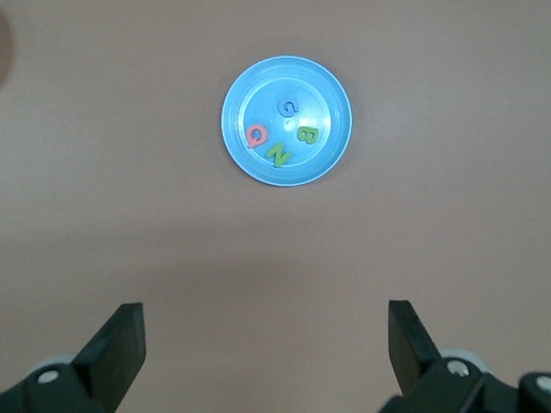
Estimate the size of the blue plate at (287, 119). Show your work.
True span ≈ 19.8 cm
Opposite edges: (240, 167), (332, 75)
Span in pixels = √((332 - 240)² + (167 - 75)²) = 130 px
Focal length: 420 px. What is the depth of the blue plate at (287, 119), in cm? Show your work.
Depth = focal length · true span / span in pixels = 420 · 19.8 / 130 = 64.0 cm
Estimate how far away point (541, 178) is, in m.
0.640
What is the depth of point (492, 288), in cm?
64.0
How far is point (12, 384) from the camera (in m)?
0.660
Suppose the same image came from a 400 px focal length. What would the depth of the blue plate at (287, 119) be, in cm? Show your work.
Depth = focal length · true span / span in pixels = 400 · 19.8 / 130 = 60.9 cm
